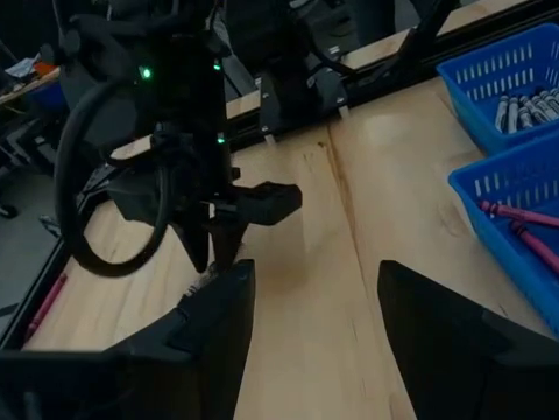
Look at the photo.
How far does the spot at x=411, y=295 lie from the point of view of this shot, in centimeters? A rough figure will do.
about 8 cm

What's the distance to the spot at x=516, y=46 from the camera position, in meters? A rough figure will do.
about 0.37 m

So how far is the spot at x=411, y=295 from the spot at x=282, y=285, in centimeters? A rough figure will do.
about 26 cm

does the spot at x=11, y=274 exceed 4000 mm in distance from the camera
no

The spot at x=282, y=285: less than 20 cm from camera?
no

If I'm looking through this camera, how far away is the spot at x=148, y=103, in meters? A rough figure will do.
about 0.24 m

